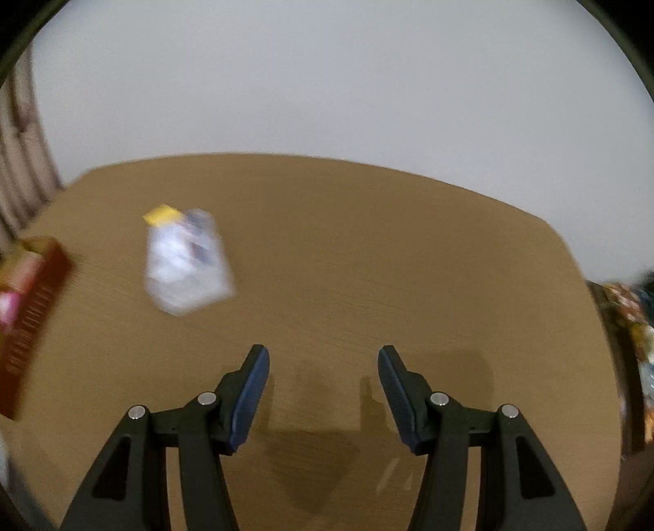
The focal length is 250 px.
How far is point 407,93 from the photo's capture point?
274 millimetres

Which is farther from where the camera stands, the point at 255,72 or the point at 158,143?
the point at 158,143

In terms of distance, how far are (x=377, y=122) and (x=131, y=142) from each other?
538 mm

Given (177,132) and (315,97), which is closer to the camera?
(315,97)

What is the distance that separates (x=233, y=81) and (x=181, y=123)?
0.143 m

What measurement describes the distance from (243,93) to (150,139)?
10.01 inches

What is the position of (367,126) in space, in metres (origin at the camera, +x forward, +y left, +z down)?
(0.327, -0.069, -0.233)

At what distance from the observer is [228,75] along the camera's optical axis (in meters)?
0.285

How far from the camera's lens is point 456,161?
1.079 feet

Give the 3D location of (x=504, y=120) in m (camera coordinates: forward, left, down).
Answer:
(0.251, -0.283, -0.246)

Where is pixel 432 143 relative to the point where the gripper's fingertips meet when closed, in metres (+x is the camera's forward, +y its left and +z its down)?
(0.192, -0.170, -0.247)

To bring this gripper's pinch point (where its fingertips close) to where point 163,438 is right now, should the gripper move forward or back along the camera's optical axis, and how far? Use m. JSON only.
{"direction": "back", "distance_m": 0.072}

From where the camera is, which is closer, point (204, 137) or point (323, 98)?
point (323, 98)

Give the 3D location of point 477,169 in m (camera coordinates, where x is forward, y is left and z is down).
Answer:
(0.327, -0.255, -0.180)

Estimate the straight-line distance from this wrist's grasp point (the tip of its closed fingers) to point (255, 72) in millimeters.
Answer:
402

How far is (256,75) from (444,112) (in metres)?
0.292

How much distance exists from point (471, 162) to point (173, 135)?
0.553 m

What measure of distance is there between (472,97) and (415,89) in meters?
0.091

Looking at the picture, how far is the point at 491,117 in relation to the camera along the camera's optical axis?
10.12 inches

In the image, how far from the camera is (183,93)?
0.309 m

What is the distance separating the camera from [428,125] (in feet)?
0.991

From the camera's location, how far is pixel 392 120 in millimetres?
312

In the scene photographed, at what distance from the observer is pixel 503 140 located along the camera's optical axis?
0.906ft

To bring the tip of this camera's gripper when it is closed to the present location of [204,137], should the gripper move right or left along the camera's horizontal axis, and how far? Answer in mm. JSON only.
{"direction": "left", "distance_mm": 222}

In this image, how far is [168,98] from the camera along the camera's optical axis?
31.5cm
